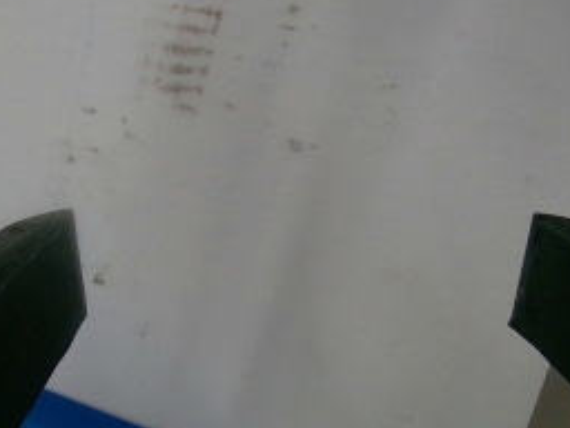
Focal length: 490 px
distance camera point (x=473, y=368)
26.9 centimetres, roughly.
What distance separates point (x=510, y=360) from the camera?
26.7 centimetres or so.
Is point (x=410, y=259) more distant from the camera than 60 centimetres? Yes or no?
No.
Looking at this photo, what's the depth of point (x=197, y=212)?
I'd estimate 27.9 centimetres.
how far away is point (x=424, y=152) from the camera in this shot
Around 26.5 centimetres.
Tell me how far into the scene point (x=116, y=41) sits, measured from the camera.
27.8 centimetres or so.
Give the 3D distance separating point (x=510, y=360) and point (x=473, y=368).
Just about 2.0 centimetres.
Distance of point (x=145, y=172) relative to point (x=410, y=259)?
Around 15.9 centimetres, point to point.
